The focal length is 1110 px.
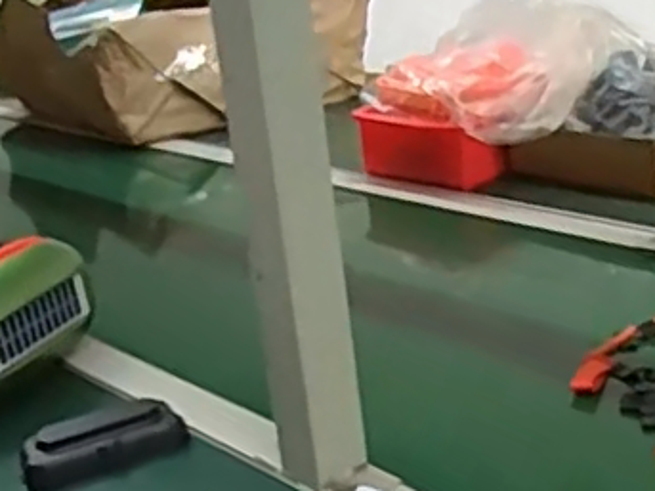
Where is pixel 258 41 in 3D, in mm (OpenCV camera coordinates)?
(-37, -110, 601)

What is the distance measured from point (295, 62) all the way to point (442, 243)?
780mm

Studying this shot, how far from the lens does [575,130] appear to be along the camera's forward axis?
4.018 ft

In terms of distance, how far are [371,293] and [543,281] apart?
196mm

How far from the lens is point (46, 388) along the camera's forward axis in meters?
0.882

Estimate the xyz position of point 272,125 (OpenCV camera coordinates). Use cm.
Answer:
(-3.0, -6.6, 61.7)

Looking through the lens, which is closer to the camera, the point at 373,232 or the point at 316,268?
the point at 316,268

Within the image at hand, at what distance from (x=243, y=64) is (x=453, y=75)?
0.672 m

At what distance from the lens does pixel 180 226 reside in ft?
5.799

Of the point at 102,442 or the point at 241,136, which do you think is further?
the point at 102,442

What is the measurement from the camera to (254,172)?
630 millimetres

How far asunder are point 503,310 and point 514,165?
6.53 inches

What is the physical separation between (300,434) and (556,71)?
2.072ft

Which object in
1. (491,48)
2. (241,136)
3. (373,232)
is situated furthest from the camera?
(373,232)

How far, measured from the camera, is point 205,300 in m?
1.828

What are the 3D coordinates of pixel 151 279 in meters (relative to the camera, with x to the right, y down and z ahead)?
(-0.282, 0.055, 1.799)

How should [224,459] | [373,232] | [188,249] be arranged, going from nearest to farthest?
[224,459]
[373,232]
[188,249]

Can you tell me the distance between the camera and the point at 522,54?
1.271 metres

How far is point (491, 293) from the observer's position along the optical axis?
124.3cm

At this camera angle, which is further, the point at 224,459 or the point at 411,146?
the point at 411,146

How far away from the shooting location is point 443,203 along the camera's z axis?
123.4cm

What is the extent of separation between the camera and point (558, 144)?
1.234 m

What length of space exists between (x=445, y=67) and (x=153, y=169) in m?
0.639
